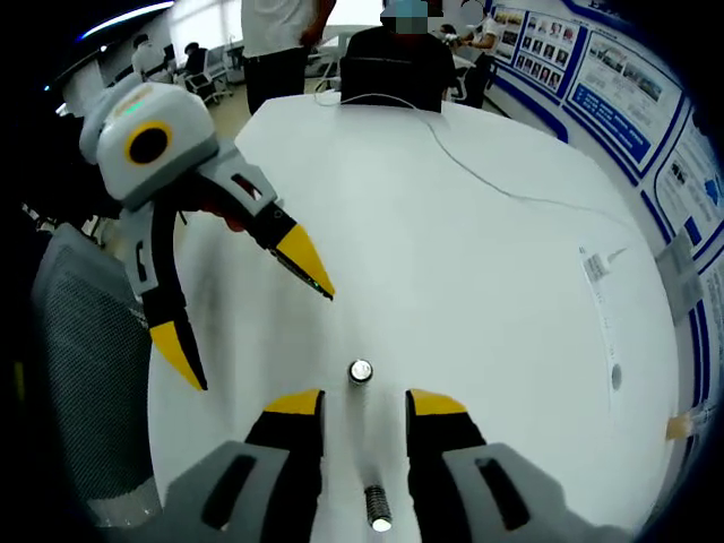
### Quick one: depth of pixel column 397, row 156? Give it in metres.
0.325

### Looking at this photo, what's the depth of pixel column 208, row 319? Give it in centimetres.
19.8

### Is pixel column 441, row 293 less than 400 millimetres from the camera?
Yep

